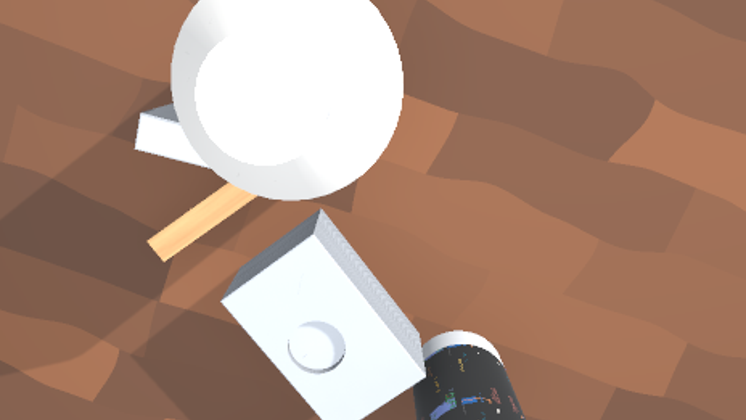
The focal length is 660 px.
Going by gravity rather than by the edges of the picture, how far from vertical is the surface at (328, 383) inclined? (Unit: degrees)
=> 90
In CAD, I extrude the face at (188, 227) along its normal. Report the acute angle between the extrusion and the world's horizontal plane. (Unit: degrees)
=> 90
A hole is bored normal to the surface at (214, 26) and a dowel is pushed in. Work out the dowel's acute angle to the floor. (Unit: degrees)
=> 35
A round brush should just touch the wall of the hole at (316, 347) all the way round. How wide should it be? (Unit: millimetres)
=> 24
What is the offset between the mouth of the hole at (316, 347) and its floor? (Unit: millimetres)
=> 4
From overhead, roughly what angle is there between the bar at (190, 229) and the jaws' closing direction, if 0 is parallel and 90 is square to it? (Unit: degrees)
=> 35
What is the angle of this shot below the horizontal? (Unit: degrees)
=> 76
